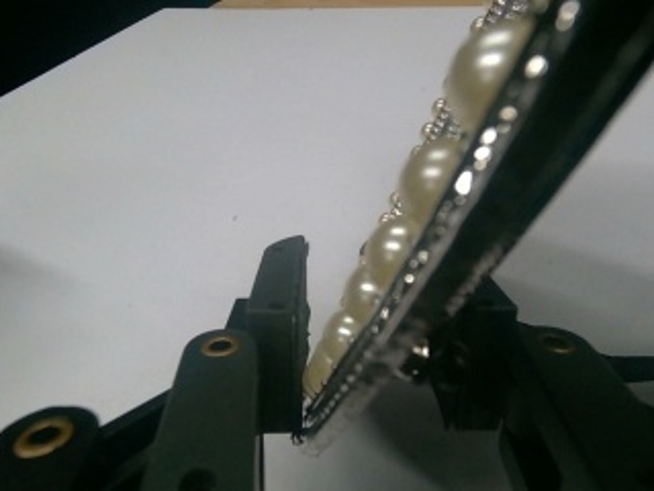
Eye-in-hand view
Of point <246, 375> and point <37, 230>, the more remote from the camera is point <37, 230>.
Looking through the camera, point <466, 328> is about 7.7 cm away.
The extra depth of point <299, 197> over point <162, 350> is 4.9 cm.
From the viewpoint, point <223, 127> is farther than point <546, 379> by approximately 20.9 cm.
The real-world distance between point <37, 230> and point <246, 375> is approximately 21.6 cm.
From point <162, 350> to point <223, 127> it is 15.6 cm.
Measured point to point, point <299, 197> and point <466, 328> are 14.1 cm apart.
